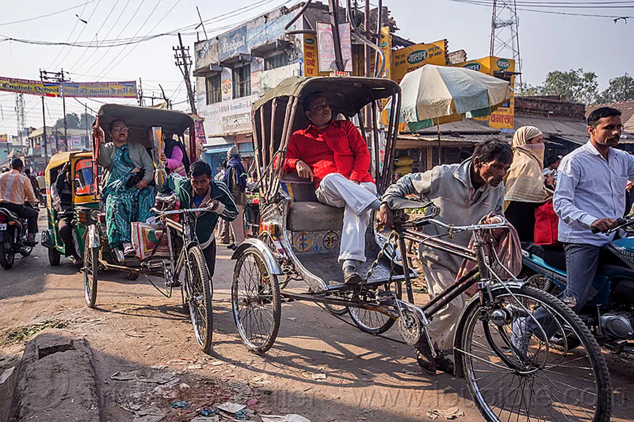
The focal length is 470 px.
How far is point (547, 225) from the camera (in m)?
4.051
